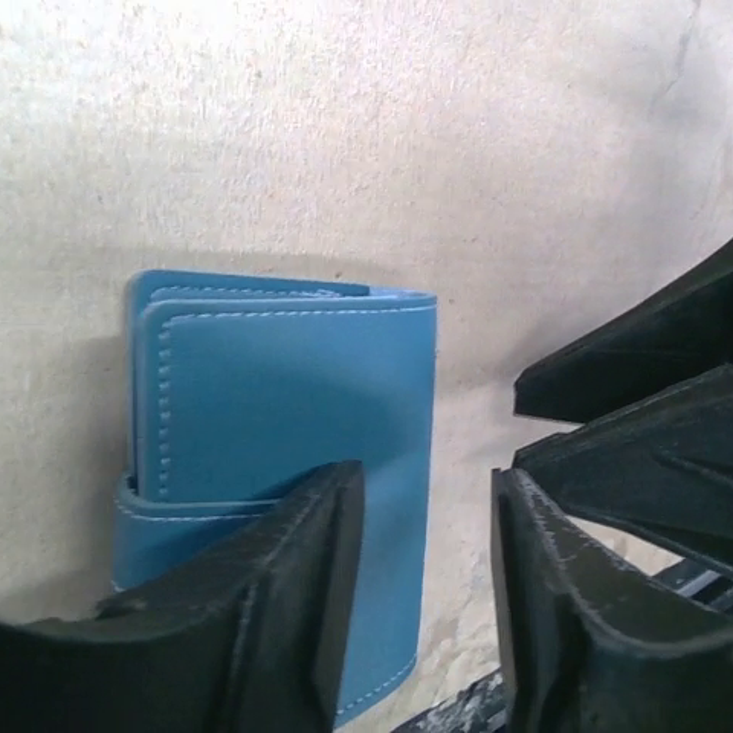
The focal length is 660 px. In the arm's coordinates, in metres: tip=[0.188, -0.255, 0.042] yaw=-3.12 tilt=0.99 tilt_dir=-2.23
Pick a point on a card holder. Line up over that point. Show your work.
Card holder: pixel (284, 365)
Going straight down, the gripper lands at: (397, 469)
Gap right in the picture: about -0.031 m
Gap up in the picture: about 0.028 m
Picture right, in the arm's axes = (cos(yaw), sin(yaw)) = (cos(-3.12), sin(-3.12)) = (-1.000, -0.022)
Picture up, in the arm's axes = (-sin(yaw), cos(yaw)) = (0.022, -1.000)
Move = gap right * picture right + gap up * picture up = -0.031 * (-1.000, -0.022) + 0.028 * (0.022, -1.000) = (0.032, -0.027) m
Goal = tip + move = (0.188, -0.255) + (0.032, -0.027) = (0.220, -0.282) m
Length of the move = sqrt(0.032^2 + (-0.027)^2) = 0.042 m
Lined up to begin with (within 0.02 m)? 0.042 >= 0.02, so no
